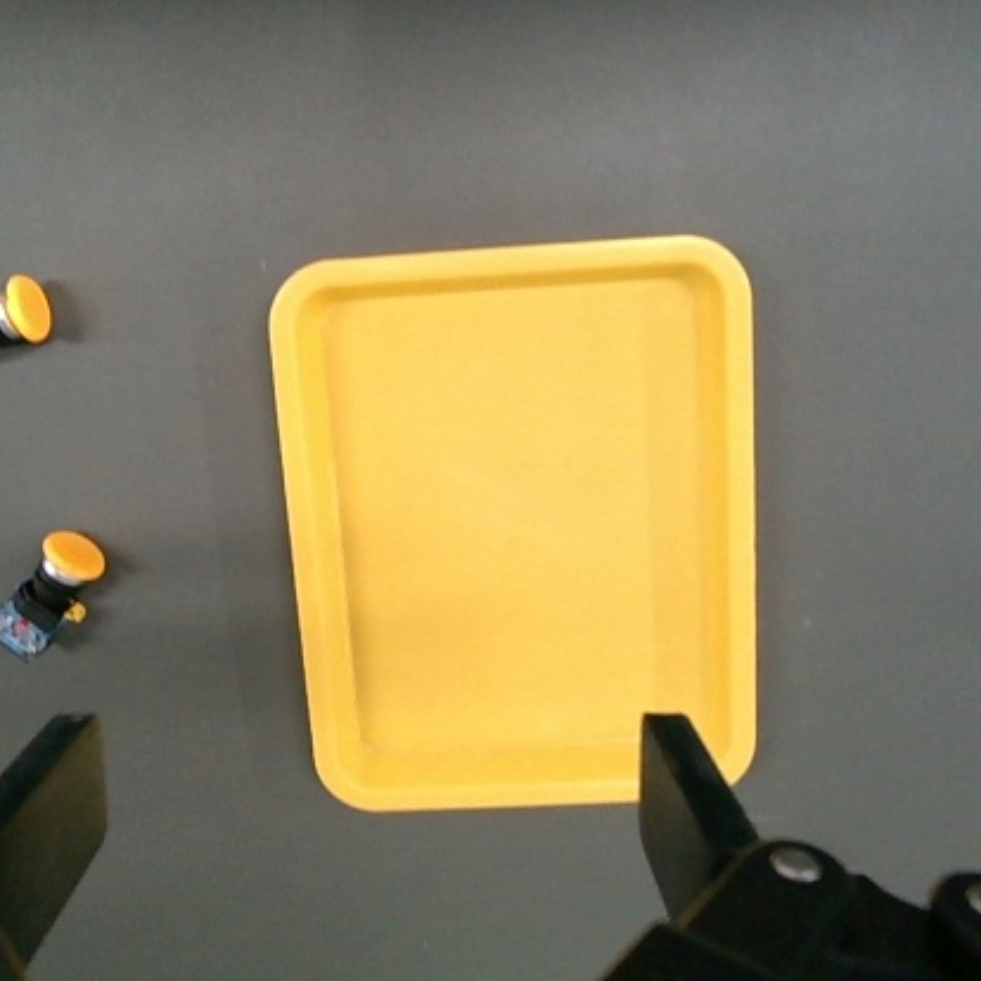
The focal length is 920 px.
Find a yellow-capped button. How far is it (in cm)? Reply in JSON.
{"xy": [24, 299], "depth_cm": 52.8}
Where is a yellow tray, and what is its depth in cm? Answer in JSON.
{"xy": [520, 425], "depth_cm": 53.9}
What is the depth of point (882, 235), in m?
0.512
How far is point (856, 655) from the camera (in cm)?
55.6
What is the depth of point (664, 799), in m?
0.134
